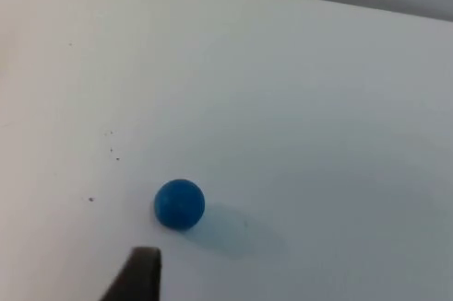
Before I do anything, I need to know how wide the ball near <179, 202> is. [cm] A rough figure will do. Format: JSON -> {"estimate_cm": 4}
